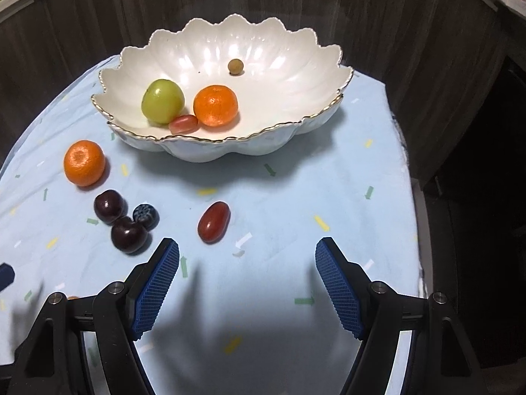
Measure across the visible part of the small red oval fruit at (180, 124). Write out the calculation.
Physical size ≈ 3.1 cm
Edges: (168, 125), (198, 123)
Apparent size = √((198 − 168)² + (125 − 123)²) = 30 px
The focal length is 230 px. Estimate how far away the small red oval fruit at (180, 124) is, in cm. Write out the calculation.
Depth = focal length × physical size / apparent size = 230 × 3.1 / 30 = 23.8 cm
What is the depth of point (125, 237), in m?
0.150
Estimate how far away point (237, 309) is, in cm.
13.8
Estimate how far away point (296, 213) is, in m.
0.180
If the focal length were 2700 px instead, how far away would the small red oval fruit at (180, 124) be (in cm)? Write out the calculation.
Depth = focal length × physical size / apparent size = 2700 × 3.1 / 30 = 279.0 cm
